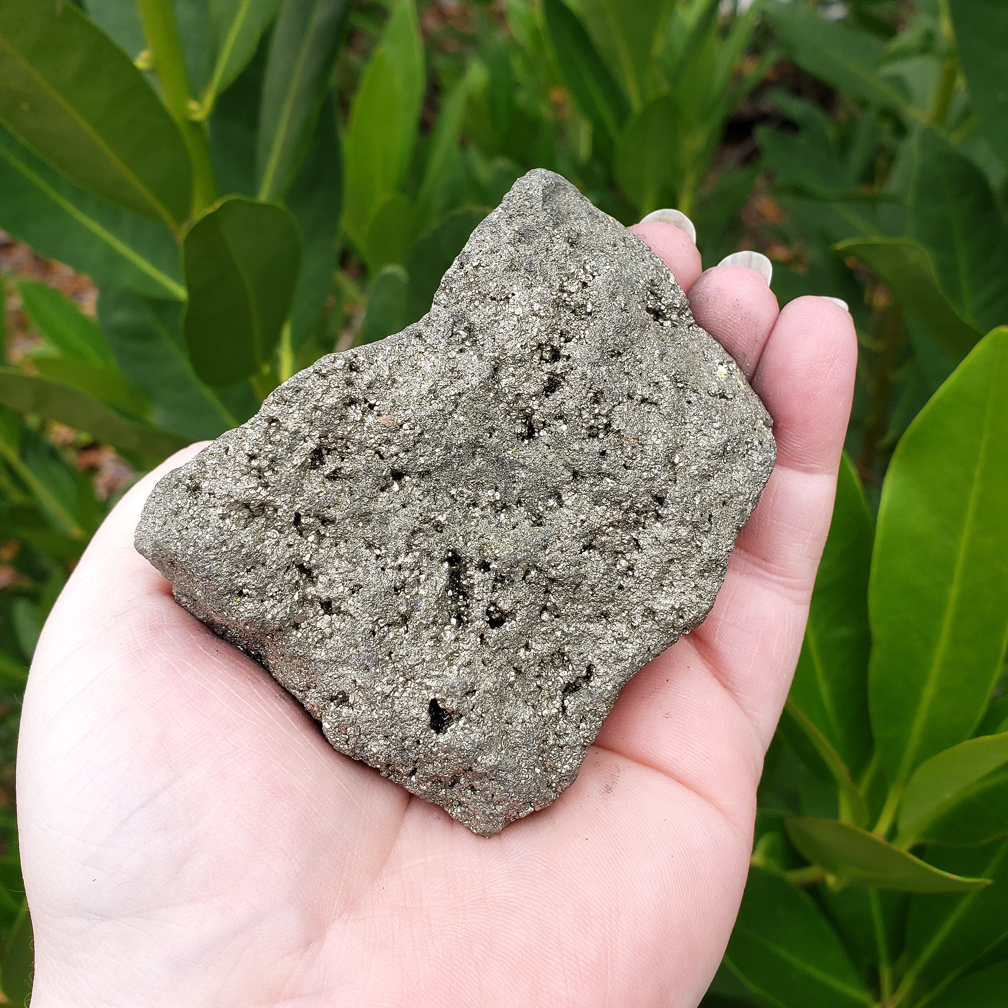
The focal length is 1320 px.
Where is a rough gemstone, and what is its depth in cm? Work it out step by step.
Location: (479, 513)
Edge pixels: (297, 694), (685, 301)
Apparent size = sqrt((685 - 297)^2 + (694 - 301)^2) = 552 px
Actual size ≈ 7.5 cm
Distance from the camera = focal length * actual size / apparent size = 1320 * 7.5 / 552 = 17.9 cm
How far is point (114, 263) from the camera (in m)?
0.217
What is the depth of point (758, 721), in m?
0.193
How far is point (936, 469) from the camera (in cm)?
18.8
